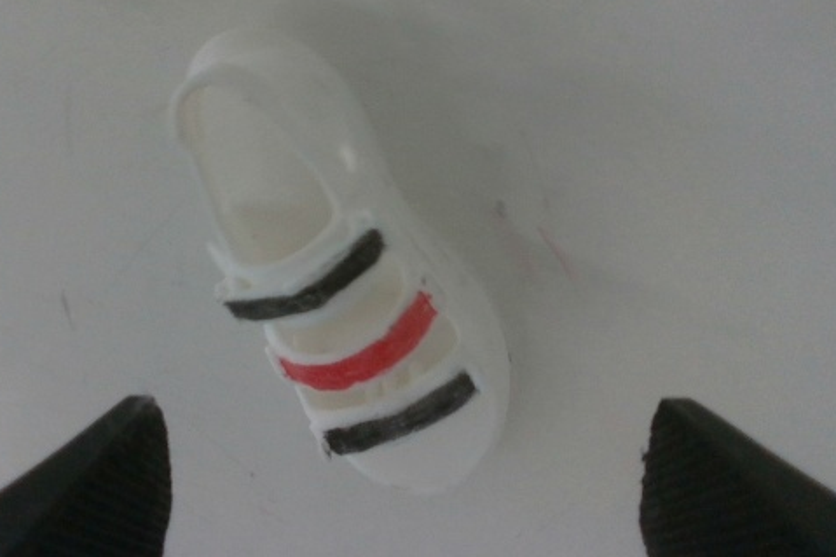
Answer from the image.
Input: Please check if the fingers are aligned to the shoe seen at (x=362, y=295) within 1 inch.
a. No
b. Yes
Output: b. Yes
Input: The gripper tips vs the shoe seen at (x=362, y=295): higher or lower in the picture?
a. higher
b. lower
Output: b. lower
